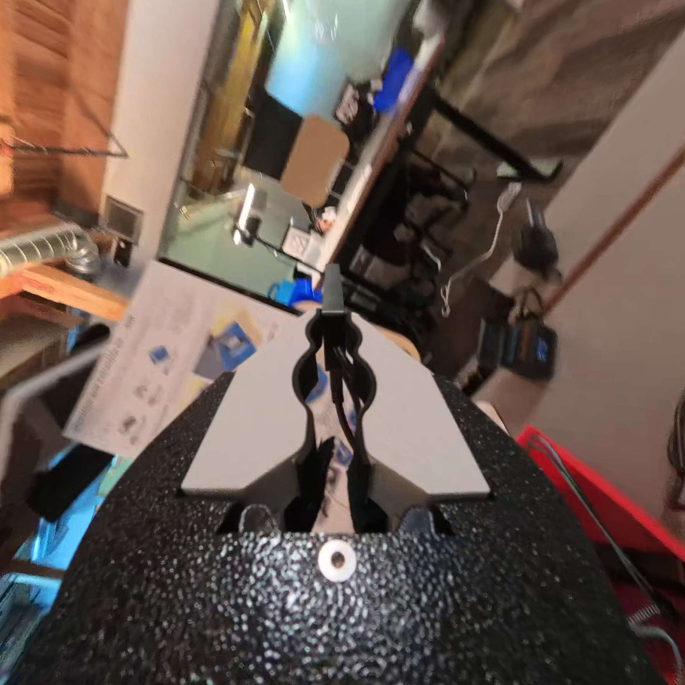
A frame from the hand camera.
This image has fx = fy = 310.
<question>is the surface at x=494, y=180 more distant from the lens than the surface at x=408, y=83
Return a boolean.</question>
<answer>True</answer>
<question>Quick one: depth of the surface at x=544, y=169? Tell me briefly.</question>
<answer>1.73 metres from the camera.</answer>
<question>Give me the depth of the surface at x=300, y=253. Tell me briefly.</question>
<answer>Roughly 2.66 metres.</answer>
<question>Say which is nearer to the lens: the surface at x=319, y=278 or the surface at x=249, y=283. Answer in a sentence.</question>
<answer>The closer one is the surface at x=319, y=278.</answer>
<question>Where along the depth axis is the surface at x=457, y=604, counting from the camera? Answer in a sentence.</question>
<answer>The depth is 0.05 metres.</answer>
<question>How distant is the surface at x=408, y=83 from the surface at x=249, y=283? Answer in a sentence.</question>
<answer>It comes to 2.98 metres.</answer>
